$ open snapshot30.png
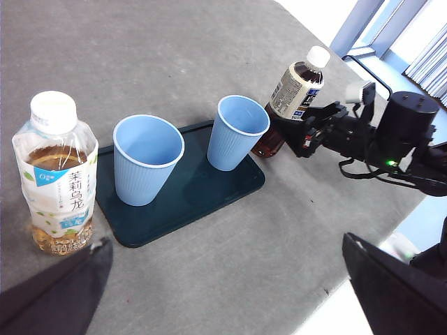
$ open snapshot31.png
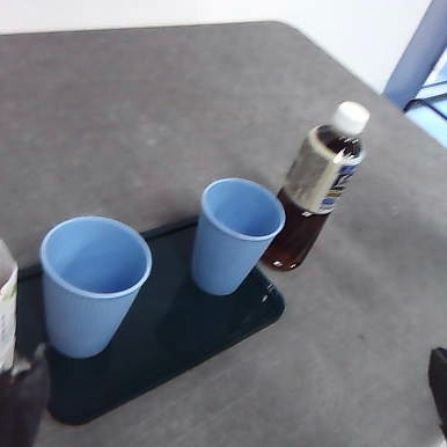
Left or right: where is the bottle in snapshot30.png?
left
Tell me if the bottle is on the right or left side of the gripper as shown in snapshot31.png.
right
